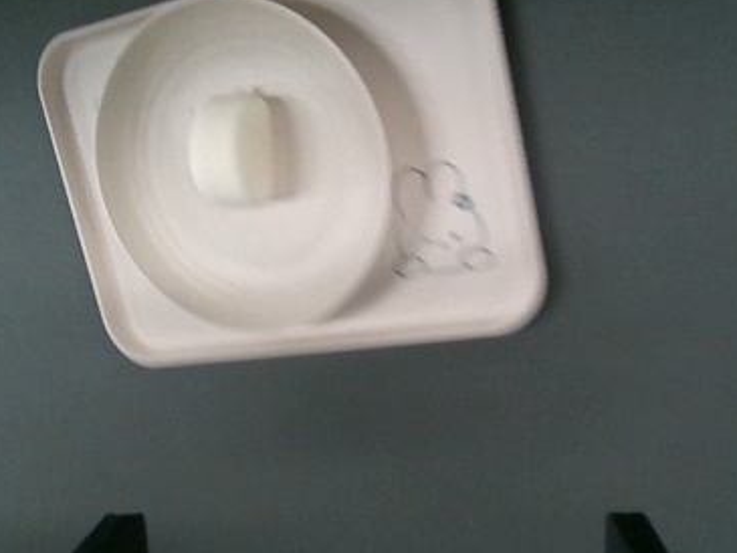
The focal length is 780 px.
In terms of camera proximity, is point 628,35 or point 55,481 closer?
point 628,35

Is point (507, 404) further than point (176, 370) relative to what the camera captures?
No

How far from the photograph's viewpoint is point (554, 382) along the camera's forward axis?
42.8cm

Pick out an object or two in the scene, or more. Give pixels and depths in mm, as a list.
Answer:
- tray (473, 112): 405 mm

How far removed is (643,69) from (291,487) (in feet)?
1.089

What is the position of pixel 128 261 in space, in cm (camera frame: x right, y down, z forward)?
(-15.5, -1.0, 51.7)

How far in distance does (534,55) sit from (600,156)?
0.201ft

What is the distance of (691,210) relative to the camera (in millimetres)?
379

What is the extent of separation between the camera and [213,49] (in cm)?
45.3

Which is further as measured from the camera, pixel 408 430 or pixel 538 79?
pixel 408 430

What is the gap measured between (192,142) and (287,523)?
0.254 m

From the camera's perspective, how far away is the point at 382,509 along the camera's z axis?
1.612 feet

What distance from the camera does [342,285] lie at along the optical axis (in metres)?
0.459

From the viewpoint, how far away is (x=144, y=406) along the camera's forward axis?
54.3cm

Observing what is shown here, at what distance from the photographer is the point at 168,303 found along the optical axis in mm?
513

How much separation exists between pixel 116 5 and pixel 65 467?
33.0 centimetres

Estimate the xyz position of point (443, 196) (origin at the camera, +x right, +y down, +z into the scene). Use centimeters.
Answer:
(4.1, -4.3, 42.4)

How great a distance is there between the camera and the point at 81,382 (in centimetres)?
55.9
